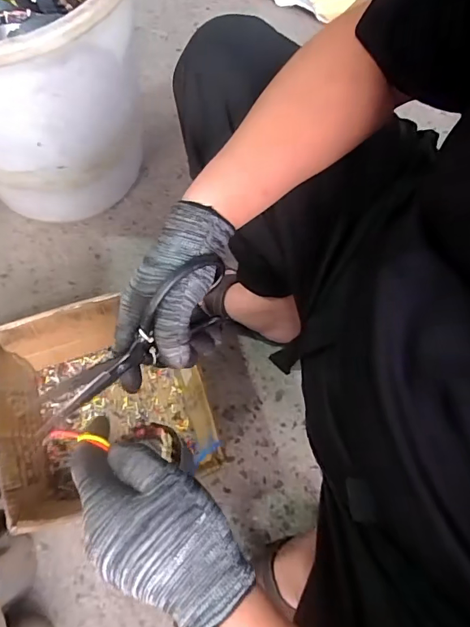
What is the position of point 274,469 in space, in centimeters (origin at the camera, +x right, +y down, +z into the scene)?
(6.0, 24.8, 80.1)

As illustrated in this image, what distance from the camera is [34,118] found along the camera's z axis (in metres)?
0.56

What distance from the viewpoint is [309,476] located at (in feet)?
2.64

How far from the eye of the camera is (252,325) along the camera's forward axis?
2.620 feet

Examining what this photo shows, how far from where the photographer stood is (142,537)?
0.31 meters

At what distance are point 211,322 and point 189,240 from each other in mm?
107

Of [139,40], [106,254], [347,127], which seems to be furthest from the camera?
[139,40]

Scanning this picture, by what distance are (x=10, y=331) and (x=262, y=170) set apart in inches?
19.54

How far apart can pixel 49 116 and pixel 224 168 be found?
0.34 metres

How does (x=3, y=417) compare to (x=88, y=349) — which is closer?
(x=3, y=417)

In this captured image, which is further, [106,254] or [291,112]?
[106,254]

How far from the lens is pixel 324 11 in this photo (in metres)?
1.08

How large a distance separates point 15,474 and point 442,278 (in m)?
0.61

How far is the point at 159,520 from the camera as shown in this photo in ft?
1.02

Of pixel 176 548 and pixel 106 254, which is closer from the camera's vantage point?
pixel 176 548

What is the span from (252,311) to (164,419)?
241 millimetres

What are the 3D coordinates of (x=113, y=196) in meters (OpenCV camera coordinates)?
(-0.255, -0.251, 0.887)

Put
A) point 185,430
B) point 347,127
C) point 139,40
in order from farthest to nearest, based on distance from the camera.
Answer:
point 139,40, point 185,430, point 347,127

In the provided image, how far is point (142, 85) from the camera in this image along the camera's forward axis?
102.0 centimetres

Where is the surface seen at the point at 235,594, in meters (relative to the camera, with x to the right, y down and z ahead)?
(-0.002, 0.168, 0.307)

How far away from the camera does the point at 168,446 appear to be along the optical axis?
498 millimetres

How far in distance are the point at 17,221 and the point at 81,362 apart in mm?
338

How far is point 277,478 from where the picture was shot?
0.80 metres
